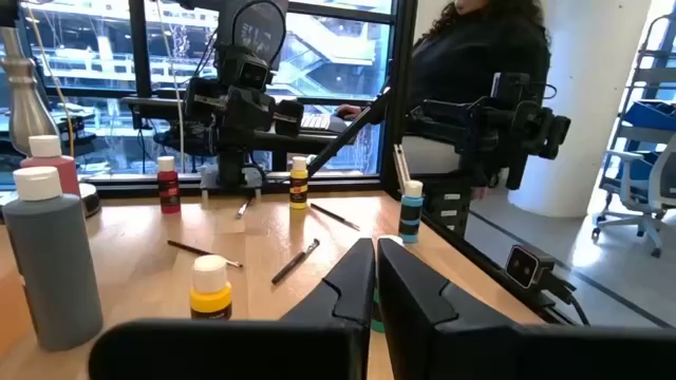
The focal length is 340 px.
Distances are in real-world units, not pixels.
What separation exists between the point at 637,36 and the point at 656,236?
160.6cm

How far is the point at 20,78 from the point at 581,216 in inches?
151.89

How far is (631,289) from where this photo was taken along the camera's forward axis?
6.635ft

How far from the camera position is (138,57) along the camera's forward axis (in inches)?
45.39

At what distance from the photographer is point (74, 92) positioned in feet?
9.399

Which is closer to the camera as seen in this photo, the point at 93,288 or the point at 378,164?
the point at 93,288

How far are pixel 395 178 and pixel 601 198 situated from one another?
3522 mm

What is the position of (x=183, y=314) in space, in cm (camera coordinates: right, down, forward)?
(-16.9, 12.9, 36.5)

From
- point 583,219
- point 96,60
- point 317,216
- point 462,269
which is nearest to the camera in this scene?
point 462,269

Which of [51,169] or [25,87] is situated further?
[25,87]

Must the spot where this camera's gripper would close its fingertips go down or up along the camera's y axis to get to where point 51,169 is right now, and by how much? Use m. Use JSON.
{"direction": "up", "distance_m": 0.039}

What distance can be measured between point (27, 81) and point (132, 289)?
378 millimetres

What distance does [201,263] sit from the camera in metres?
0.277

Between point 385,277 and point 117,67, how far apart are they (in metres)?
3.582

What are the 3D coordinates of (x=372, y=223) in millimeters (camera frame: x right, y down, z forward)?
(57, 55, 631)

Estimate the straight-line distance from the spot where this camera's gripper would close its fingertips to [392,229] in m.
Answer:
0.509

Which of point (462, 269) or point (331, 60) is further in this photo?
point (331, 60)

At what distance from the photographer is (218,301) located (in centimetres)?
27.7

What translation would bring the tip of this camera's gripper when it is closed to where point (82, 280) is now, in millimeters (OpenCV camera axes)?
(-243, 59, 196)

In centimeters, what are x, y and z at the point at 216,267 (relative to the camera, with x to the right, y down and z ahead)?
(-10.1, 6.0, 27.4)

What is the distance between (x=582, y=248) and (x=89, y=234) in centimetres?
299.4

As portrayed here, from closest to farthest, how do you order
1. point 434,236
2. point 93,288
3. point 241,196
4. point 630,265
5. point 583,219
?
1. point 93,288
2. point 434,236
3. point 241,196
4. point 630,265
5. point 583,219

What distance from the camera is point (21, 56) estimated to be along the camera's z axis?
0.500 metres

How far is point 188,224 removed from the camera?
0.575 m

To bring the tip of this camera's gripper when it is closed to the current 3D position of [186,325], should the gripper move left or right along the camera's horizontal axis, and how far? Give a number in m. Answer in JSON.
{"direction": "left", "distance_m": 0.026}

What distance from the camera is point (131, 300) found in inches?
14.97

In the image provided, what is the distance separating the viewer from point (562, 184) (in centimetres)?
313.1
